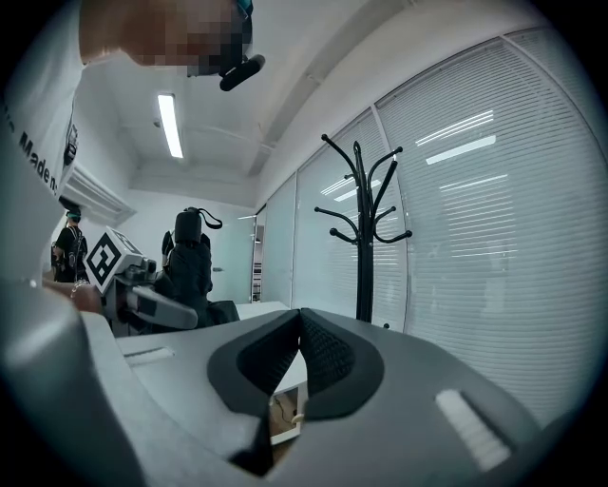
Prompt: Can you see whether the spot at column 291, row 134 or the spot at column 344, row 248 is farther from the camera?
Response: The spot at column 291, row 134 is the farther one.

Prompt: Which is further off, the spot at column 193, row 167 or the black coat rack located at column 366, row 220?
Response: The spot at column 193, row 167 is further.

